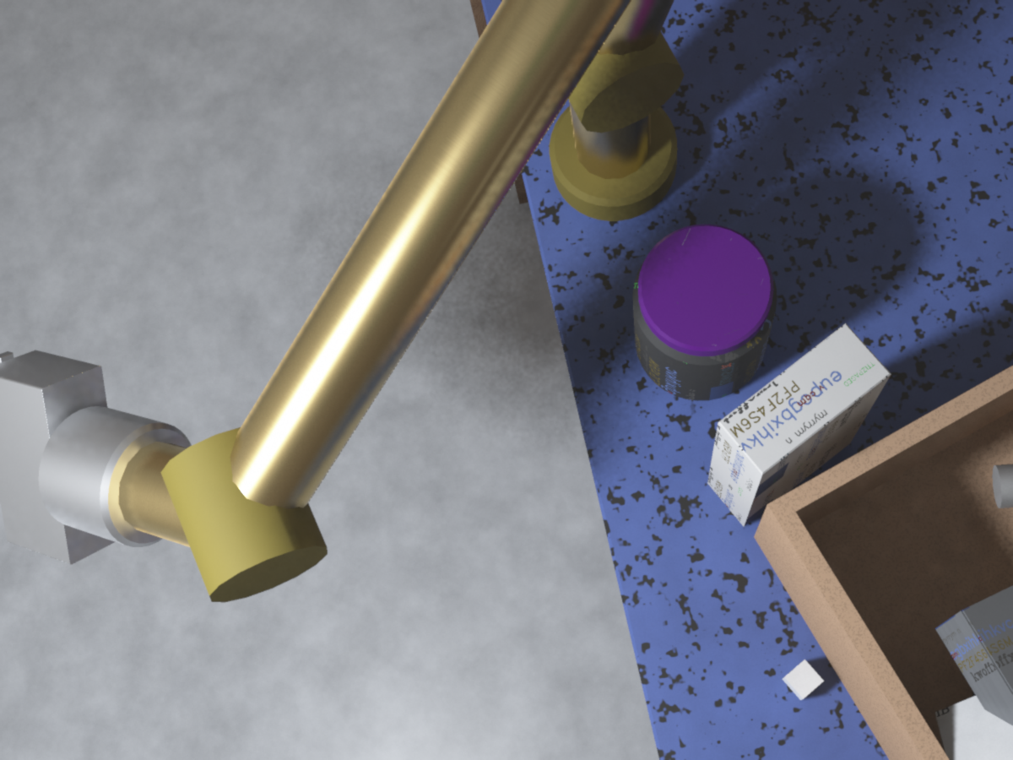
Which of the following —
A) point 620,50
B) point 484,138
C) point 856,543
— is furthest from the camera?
point 856,543

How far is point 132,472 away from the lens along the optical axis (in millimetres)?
779

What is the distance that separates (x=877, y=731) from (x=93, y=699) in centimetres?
111.0

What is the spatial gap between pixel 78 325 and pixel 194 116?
1.041 feet

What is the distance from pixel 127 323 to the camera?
182.4 centimetres

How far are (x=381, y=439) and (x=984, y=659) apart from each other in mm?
1067

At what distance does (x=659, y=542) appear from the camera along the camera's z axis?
3.074 ft

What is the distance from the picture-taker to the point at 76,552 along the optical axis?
2.751 ft

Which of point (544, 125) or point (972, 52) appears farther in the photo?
point (972, 52)

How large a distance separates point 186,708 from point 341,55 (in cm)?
86.0

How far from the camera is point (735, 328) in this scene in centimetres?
85.2

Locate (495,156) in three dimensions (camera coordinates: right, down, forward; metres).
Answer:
(-0.005, -0.106, 0.677)

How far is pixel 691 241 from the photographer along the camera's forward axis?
0.869 metres

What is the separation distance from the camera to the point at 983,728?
77.5 cm

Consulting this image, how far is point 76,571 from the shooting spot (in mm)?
1745

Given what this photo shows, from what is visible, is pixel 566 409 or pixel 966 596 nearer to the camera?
pixel 966 596

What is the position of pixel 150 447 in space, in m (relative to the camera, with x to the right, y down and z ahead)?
(-0.197, 0.038, 0.790)
